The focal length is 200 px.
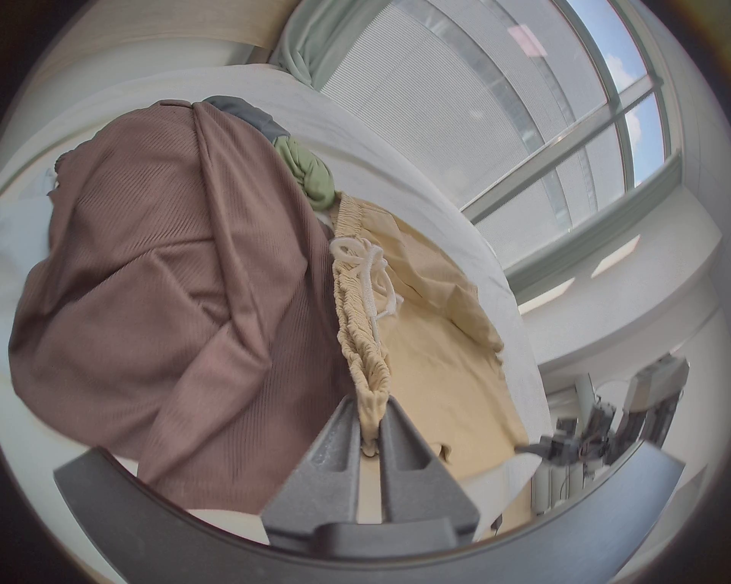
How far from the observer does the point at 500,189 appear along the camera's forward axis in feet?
3.760

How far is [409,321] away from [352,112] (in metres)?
1.222

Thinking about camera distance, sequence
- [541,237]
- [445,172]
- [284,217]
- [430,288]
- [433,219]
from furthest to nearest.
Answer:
[541,237]
[445,172]
[433,219]
[430,288]
[284,217]

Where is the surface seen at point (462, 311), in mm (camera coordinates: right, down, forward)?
(152, 30, 288)

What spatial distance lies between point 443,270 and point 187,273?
0.913ft

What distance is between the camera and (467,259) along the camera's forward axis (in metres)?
0.658

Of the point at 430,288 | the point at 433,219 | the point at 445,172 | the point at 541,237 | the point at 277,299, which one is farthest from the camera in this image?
the point at 541,237

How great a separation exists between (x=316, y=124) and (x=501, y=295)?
0.998 meters

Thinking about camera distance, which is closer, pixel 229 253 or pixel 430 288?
pixel 229 253

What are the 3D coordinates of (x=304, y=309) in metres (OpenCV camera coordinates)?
(-0.058, 0.016, 0.182)

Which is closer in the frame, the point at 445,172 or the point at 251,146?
the point at 251,146

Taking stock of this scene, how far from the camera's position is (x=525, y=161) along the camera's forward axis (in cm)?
98.6

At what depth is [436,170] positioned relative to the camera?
113.6 centimetres

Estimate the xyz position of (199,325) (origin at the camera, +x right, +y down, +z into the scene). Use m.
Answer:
(-0.108, 0.021, 0.103)

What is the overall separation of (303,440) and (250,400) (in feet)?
0.155

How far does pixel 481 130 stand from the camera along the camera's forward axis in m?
0.884

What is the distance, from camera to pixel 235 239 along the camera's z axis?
0.133m

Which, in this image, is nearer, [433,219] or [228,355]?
[228,355]

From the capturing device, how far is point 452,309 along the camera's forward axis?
0.289 metres

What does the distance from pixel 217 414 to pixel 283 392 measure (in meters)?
0.051

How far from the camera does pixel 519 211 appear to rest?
119.3 cm

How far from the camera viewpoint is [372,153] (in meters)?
0.530

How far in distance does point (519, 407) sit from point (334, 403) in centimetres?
59.2
